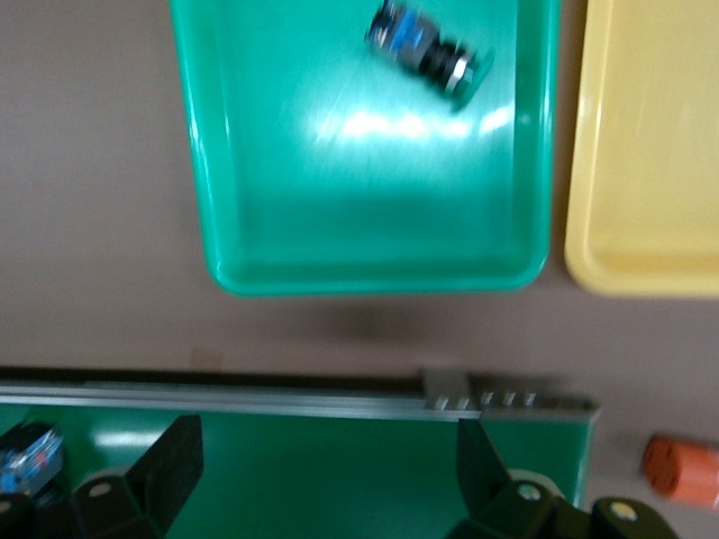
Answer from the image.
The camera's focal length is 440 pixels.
Compared with the green tray at pixel (345, 182), which side is the orange cylinder on in the image, left or right? -> right
Considering only the image's vertical axis, to reach the green tray at pixel (345, 182), which way does the orange cylinder need to move? -> up
